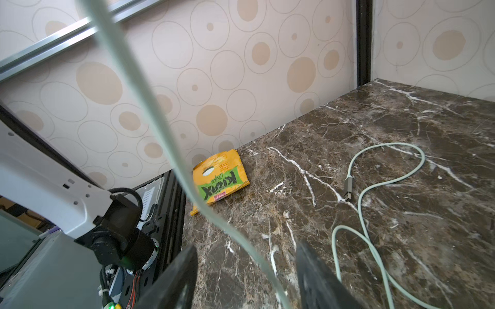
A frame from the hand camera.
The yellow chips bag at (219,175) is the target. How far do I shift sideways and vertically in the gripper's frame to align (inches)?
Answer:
The gripper should go 2.9 in to the left and 7.4 in down.
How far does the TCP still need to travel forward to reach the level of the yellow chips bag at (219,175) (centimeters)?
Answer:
Around 34.8 cm to go.
